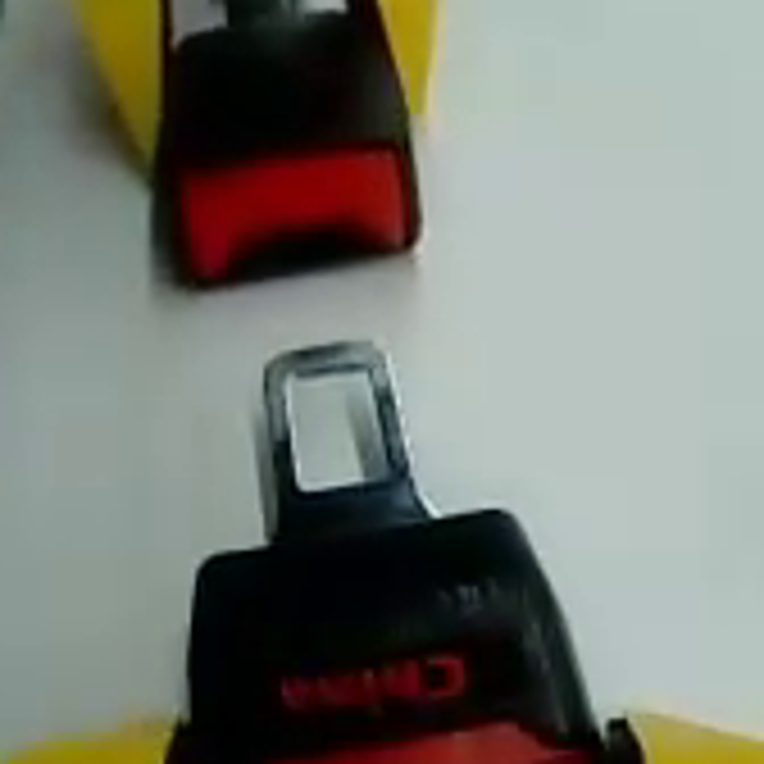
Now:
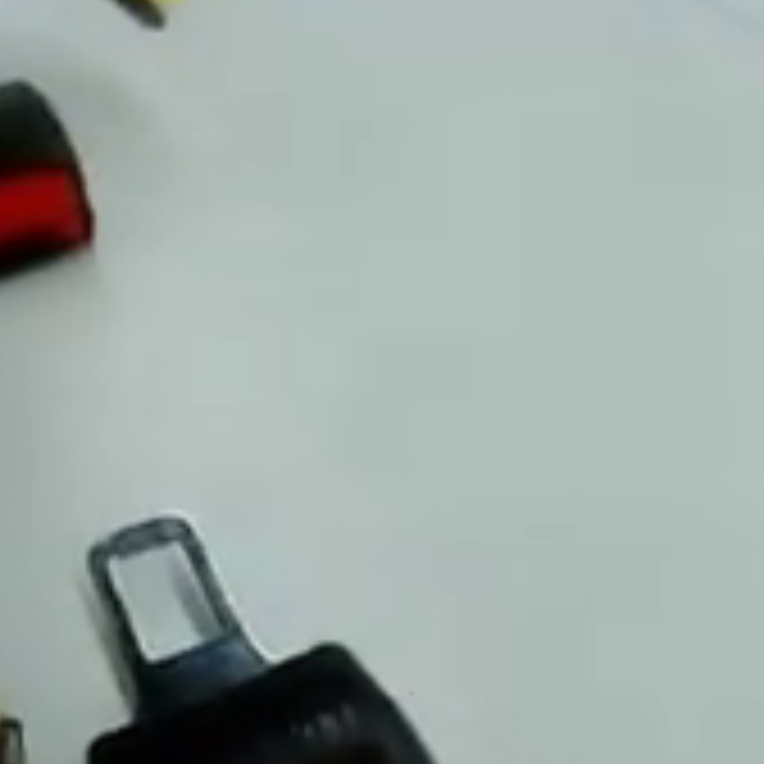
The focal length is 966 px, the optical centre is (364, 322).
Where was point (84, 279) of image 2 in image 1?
[393, 276]
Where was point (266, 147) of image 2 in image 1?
[638, 142]
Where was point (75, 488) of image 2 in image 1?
hidden
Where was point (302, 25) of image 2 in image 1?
out of view
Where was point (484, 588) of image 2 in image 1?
out of view
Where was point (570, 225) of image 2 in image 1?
out of view
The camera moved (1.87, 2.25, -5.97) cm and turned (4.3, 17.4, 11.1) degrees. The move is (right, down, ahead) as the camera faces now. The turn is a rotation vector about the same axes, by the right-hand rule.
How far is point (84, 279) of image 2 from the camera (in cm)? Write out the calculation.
In image 1: (393, 276)
Lens distortion: too large to triangulate
Depth by eye ≈ 24.7 cm
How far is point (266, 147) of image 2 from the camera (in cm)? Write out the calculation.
In image 1: (638, 142)
Lens distortion: too large to triangulate
Depth by eye ≈ 29.5 cm
